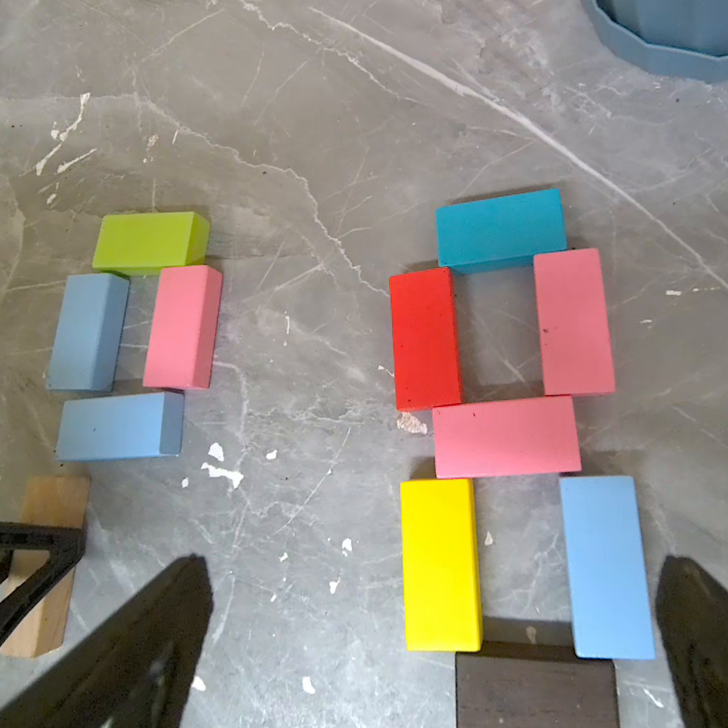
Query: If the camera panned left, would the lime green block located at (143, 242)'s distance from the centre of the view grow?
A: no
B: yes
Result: A
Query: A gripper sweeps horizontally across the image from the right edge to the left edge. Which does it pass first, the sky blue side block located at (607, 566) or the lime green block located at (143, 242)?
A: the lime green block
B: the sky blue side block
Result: B
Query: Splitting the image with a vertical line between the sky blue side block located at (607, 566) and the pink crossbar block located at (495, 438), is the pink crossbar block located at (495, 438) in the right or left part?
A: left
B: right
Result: A
